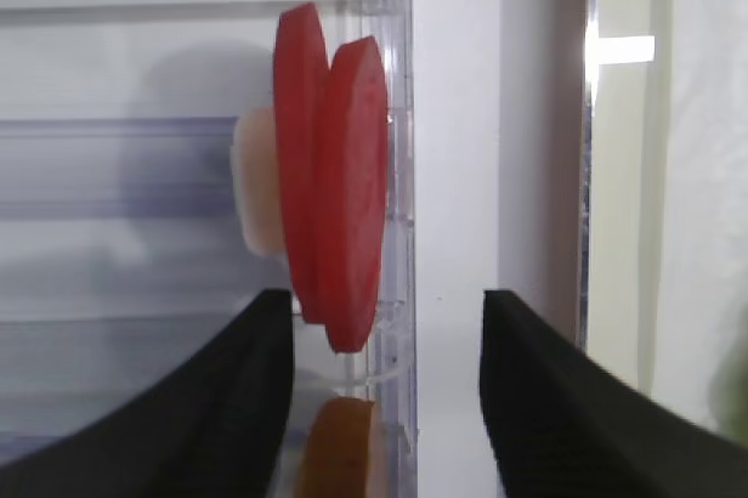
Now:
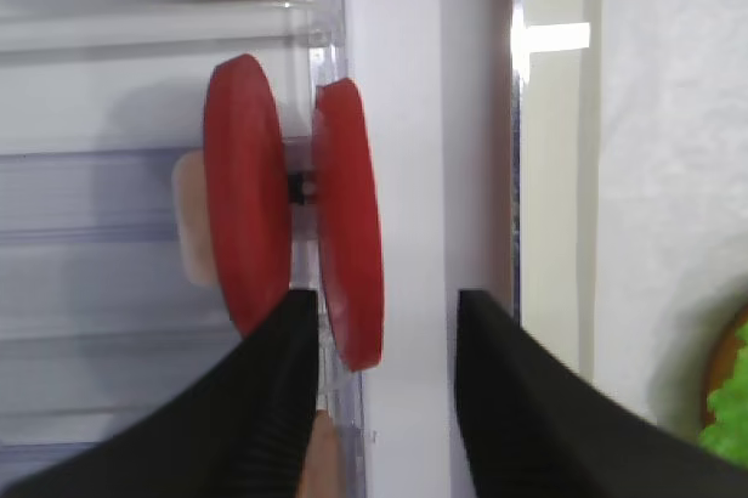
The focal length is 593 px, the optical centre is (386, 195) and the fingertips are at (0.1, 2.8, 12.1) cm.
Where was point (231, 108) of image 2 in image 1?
[305, 56]
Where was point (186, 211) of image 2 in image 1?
[247, 173]
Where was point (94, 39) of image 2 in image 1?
out of view
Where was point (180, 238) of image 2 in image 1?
[237, 205]
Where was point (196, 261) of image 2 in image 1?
[256, 229]
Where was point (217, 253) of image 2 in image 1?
[285, 218]
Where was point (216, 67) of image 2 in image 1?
[283, 15]
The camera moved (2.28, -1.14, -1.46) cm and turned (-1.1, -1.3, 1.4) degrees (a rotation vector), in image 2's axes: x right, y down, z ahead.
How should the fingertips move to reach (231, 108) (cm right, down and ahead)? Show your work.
In image 1: (305, 56)
Lens distortion: small
Without the rotation = (305, 56) rotated by (1.1, 1.3, -1.4) degrees = (315, 46)
Disparity in x = 315 − 231 = 84 px
Pixels from centre = 315 − 386 = -71 px
Depth = (focal length × move right − pixels from centre × move ahead) / disparity = (593 × 2.28 − (-71) × (-1.46)) / 84 = (1352.04 − 103.66) / 84 = 1248.38 / 84 = 14.9 cm
Right of the camera = (x − centre x) × depth / focal length = (231 − 386) × 14.9 / 593 = -3.9 cm
Down from the camera = (y − centre y) × depth / focal length = (108 − 195) × 14.9 / 593 = -2.2 cm
Offset = (right, down, depth) − fingertips = (-3.9, -2.2, 14.9) − (0.1, 2.8, 12.1) = (-4.0, -5.0, 2.8) cm
Between the fingers? no
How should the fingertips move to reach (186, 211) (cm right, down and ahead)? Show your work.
In image 1: (247, 173)
Lens distortion: small
Without the rotation = (247, 173) rotated by (1.1, 1.3, -1.4) degrees = (260, 165)
Disparity in x = 260 − 186 = 74 px
Pixels from centre = 260 − 386 = -126 px
Depth = (focal length × move right − pixels from centre × move ahead) / disparity = (593 × 2.28 − (-126) × (-1.46)) / 74 = (1352.04 − 183.96) / 74 = 1168.08 / 74 = 15.8 cm
Right of the camera = (x − centre x) × depth / focal length = (186 − 386) × 15.8 / 593 = -5.3 cm
Down from the camera = (y − centre y) × depth / focal length = (211 − 195) × 15.8 / 593 = 0.4 cm
Offset = (right, down, depth) − fingertips = (-5.3, 0.4, 15.8) − (0.1, 2.8, 12.1) = (-5.4, -2.4, 3.7) cm
Between the fingers? no
